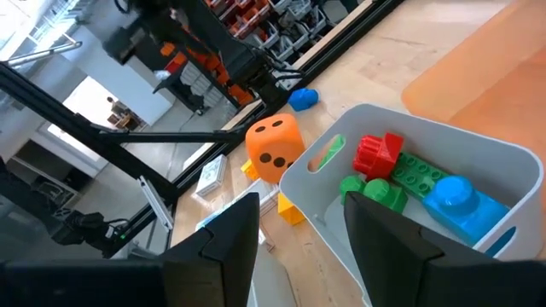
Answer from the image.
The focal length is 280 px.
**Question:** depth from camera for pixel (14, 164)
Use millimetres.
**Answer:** Approximately 4256 mm.

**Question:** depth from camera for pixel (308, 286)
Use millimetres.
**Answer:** Approximately 297 mm.

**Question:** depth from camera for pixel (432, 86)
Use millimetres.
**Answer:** Approximately 292 mm.

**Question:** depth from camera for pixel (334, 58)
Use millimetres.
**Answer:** Approximately 627 mm.

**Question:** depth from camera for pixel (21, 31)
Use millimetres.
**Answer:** Approximately 3488 mm.

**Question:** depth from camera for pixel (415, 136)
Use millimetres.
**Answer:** Approximately 261 mm.

